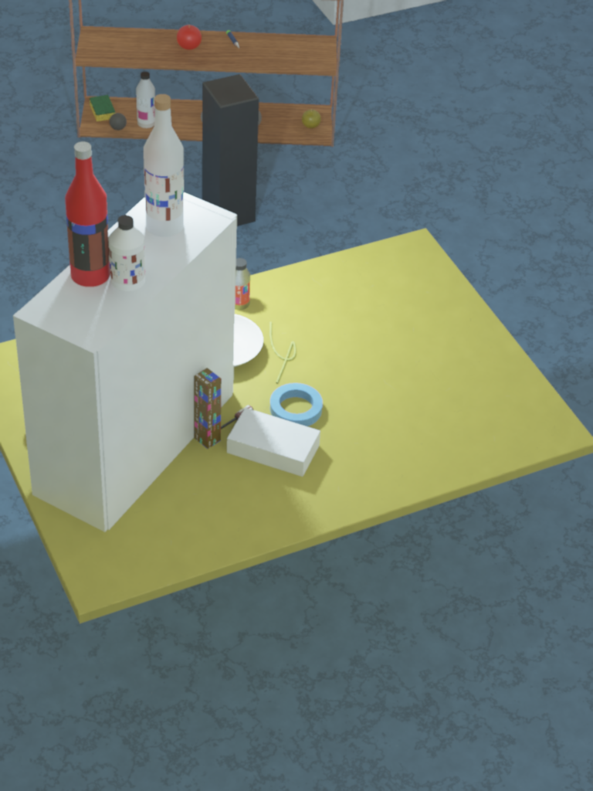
Q: Which of these two is further from the camera: the bottle @ 127,256, the spot at 246,324? Reply in plain English.
A: The spot at 246,324 is further.
Q: How far does the camera sit from the spot at 71,444? Reply in plain English.
A: The camera is 324 centimeters from the spot at 71,444.
Q: how far the spot at 561,484 from the bottle @ 127,256
Reply in plain English.
A: I get 174 centimeters.
Q: What depth would a depth sensor at the camera report for the spot at 561,484? Reply in plain English.
A: 440 centimeters, roughly.
Q: How far back from the lens is the spot at 289,434? Reply in plain English.
A: I'd estimate 353 centimeters.
Q: is the camera less than 760 centimeters away from the spot at 508,85
Write 1 for yes and 0 for no.
A: 1
